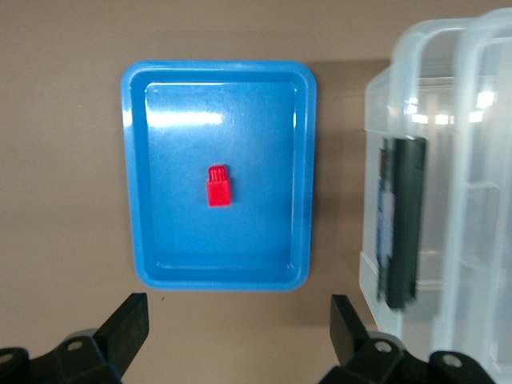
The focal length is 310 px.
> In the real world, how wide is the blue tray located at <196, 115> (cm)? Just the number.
26.3
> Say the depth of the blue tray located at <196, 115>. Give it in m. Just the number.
0.447
